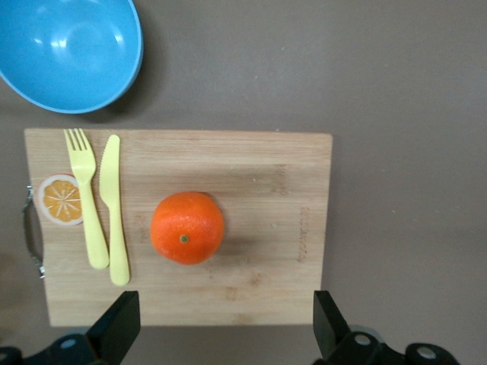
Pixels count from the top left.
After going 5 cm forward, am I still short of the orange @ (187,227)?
yes
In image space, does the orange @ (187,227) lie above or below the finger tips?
above
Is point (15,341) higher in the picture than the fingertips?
no
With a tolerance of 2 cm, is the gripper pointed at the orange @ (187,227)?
no
